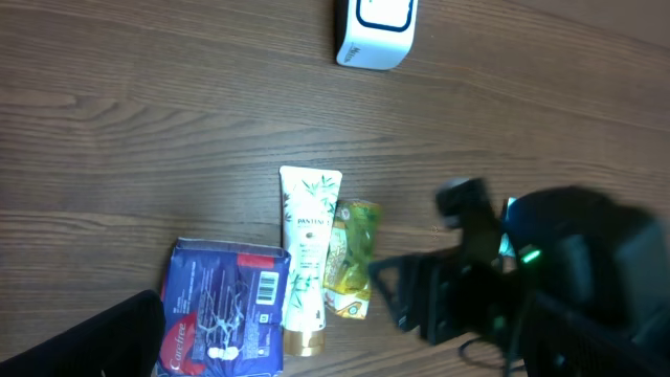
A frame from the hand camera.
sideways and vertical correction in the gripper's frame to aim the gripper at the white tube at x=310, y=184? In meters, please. Left: 0.032 meters and down: 0.103 meters.
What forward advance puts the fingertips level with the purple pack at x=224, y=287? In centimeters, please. Approx. 18.7 centimeters.
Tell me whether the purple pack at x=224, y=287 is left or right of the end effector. Left.
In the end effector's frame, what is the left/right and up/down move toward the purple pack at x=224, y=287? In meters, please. Left: 0.110 meters and down: 0.161 meters.
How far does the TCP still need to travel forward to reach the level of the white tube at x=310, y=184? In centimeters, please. Approx. 30.2 centimeters.
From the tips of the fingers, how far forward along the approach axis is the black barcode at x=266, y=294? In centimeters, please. Approx. 19.5 centimeters.
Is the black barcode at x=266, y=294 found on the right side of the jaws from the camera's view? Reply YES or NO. NO.
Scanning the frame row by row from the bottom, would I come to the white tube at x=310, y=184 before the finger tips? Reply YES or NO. NO.
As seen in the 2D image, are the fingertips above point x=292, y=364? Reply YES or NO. YES.
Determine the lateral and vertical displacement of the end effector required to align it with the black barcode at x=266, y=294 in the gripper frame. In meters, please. Left: 0.072 meters and down: 0.177 meters.
